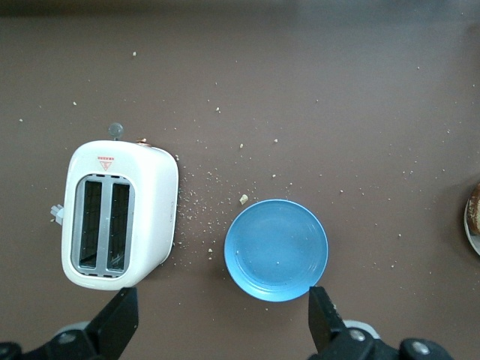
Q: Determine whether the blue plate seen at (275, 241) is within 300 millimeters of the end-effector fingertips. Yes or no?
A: no
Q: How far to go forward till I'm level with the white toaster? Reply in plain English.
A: That'd be 275 millimeters.
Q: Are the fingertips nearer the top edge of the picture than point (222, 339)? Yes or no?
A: Yes.
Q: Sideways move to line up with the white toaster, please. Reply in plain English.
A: 177 millimeters left, roughly.
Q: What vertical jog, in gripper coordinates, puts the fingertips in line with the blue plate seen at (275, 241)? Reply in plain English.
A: Go 88 millimeters down.
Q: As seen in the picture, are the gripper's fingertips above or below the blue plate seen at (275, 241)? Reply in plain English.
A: In the picture, the gripper's fingertips are below the blue plate seen at (275, 241).
